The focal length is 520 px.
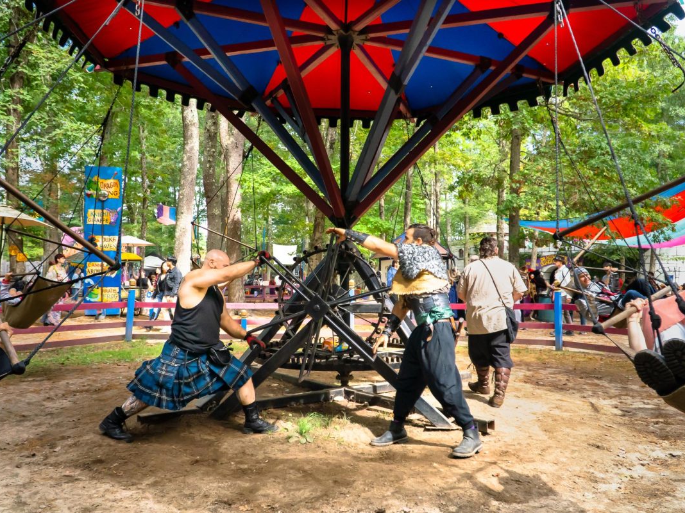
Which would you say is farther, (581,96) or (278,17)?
(581,96)

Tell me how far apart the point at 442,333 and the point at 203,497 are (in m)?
2.12

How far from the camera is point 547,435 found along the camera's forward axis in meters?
4.74

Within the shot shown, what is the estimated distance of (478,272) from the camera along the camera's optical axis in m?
5.96

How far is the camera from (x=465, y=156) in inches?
861

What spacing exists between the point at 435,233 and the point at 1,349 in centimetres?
352

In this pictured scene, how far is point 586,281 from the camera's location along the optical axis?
892cm

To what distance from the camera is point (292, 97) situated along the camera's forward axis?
20.1 feet

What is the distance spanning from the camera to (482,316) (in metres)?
5.75

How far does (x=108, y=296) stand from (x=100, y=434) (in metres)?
10.2

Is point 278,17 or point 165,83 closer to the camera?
point 278,17

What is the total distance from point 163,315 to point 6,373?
883 cm

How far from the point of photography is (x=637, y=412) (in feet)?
18.4

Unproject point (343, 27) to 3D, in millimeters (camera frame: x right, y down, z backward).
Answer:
(8, -2127, -4868)

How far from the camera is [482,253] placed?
6.08 metres

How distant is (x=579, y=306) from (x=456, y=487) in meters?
5.70

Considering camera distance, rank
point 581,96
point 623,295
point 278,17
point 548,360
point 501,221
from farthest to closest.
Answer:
point 501,221 → point 581,96 → point 548,360 → point 623,295 → point 278,17

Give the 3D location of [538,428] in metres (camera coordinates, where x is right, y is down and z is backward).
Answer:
(1.85, 1.63, -4.98)

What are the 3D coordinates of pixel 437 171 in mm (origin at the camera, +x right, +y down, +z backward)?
(4494, -4030, -24814)

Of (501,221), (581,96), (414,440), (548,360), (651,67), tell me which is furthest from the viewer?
(651,67)

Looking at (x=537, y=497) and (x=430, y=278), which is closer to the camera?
(x=537, y=497)

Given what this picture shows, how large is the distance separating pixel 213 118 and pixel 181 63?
7200mm

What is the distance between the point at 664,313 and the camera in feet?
11.8
